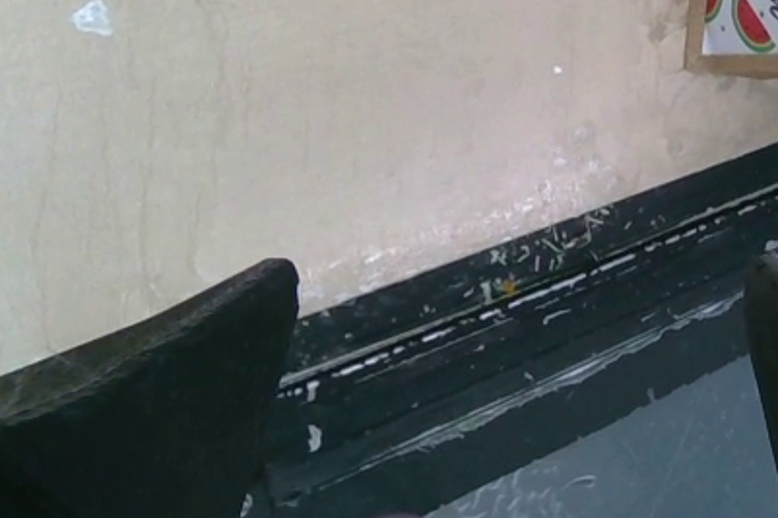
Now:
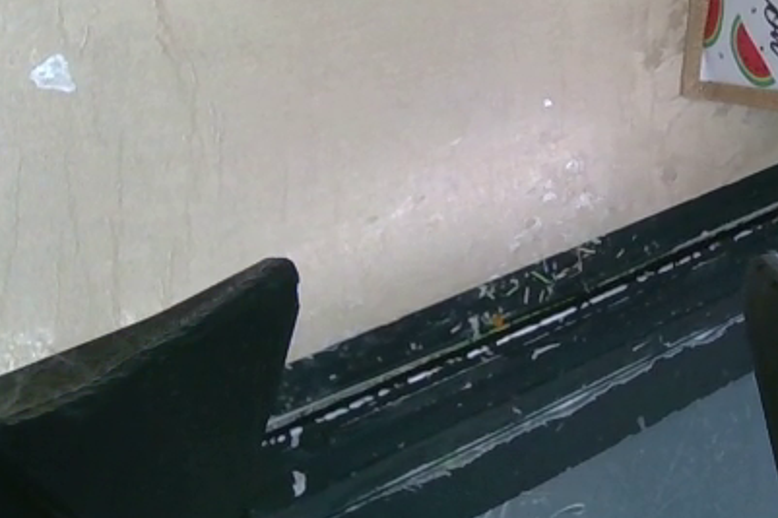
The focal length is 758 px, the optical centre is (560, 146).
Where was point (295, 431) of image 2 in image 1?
[312, 385]
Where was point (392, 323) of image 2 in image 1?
[407, 281]
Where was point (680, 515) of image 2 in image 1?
[690, 493]
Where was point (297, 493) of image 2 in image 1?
[313, 449]
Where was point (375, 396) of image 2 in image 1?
[390, 354]
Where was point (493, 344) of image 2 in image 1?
[505, 307]
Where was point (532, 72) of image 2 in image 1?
[543, 39]
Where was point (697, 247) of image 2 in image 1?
[703, 221]
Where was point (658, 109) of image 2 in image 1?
[663, 81]
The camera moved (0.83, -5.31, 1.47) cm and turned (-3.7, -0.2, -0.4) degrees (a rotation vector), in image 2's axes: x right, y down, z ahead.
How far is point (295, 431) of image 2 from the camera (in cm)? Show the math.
Match in image 1: (312, 385)
Lens distortion: small
Without the rotation = (312, 385) rotated by (3.7, 0.2, 0.4) degrees = (318, 330)
Disparity in y = 330 - 431 = -101 px
Pixels from centre = 330 - 146 = 184 px
Depth = (focal length × move down - pixels from centre × move ahead) / disparity = (758 × (-5.31) - 184 × 1.47) / (-101) = (-4024.98 - 270.48) / (-101) = -4295.46 / (-101) = 42.5 cm
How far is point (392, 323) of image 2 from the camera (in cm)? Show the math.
Match in image 1: (407, 281)
Lens distortion: small
Without the rotation = (407, 281) rotated by (3.7, 0.2, 0.4) degrees = (410, 230)
Disparity in y = 230 - 323 = -93 px
Pixels from centre = 230 - 146 = 84 px
Depth = (focal length × move down - pixels from centre × move ahead) / disparity = (758 × (-5.31) - 84 × 1.47) / (-93) = (-4024.98 - 123.48) / (-93) = -4148.46 / (-93) = 44.6 cm
